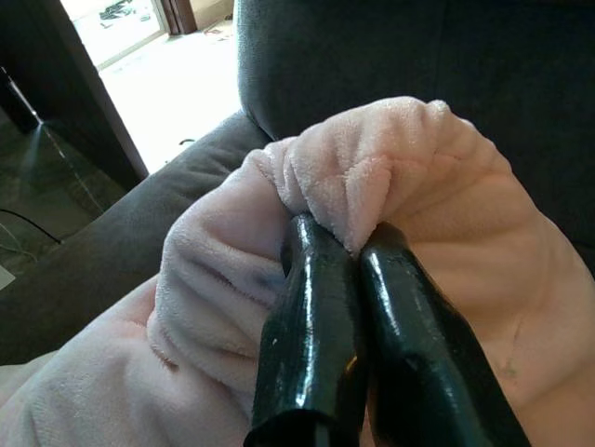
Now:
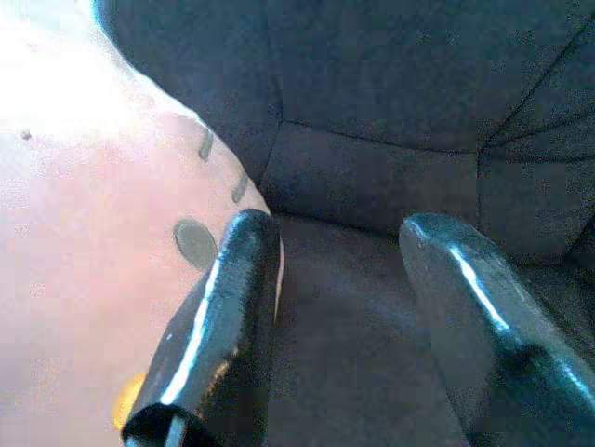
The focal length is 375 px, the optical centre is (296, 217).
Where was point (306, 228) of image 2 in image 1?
hidden
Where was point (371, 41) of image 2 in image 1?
[568, 143]
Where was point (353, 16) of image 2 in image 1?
[551, 117]
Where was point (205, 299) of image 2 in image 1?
on the gripper
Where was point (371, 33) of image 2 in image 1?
[570, 136]
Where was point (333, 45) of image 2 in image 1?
[520, 143]
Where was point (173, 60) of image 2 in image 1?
hidden
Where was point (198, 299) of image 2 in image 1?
on the gripper
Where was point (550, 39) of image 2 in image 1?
out of view
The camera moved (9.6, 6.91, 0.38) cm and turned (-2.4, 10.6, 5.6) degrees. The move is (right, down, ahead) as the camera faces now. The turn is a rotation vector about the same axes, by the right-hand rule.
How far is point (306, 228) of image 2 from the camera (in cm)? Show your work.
In image 1: hidden, so can't triangulate
Depth by eye ~ 46.3 cm
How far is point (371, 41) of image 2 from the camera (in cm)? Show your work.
In image 1: (568, 143)
Lens distortion: small
With the camera's turn undone = (568, 143) rotated by (2.4, -10.6, -5.6) degrees = (468, 114)
Disparity in x = 468 - 371 = 97 px
Pixels from centre = 468 - 296 = 172 px
Depth = (focal length * move right - pixels from centre * move ahead) / disparity = (375 * 9.6 - 172 * 0.38) / 97 = (3600 - 65.36) / 97 = 3534.64 / 97 = 36.4 cm
